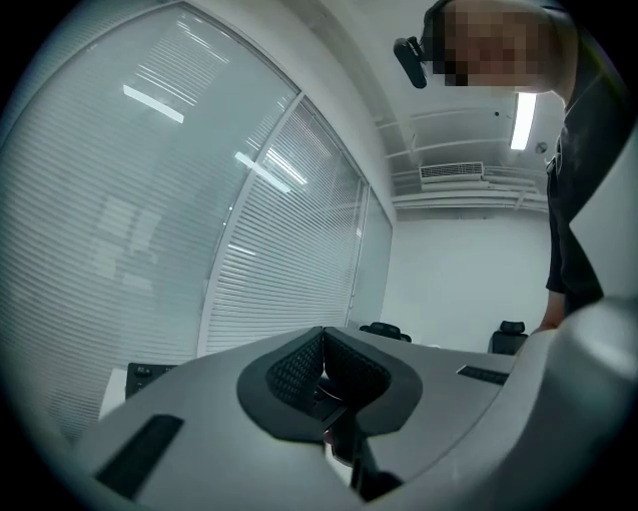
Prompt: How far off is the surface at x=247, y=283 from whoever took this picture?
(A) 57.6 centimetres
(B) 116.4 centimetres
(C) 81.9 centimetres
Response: (A)

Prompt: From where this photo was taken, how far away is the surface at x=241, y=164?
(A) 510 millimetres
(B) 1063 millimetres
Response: (A)

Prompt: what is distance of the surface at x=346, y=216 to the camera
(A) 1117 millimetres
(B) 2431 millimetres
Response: (A)

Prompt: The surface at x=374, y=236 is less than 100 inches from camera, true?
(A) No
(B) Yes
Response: (B)

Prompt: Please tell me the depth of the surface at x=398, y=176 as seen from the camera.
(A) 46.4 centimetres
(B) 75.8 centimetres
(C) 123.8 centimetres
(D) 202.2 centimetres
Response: (D)

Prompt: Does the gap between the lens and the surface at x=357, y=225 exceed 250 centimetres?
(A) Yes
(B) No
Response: (B)

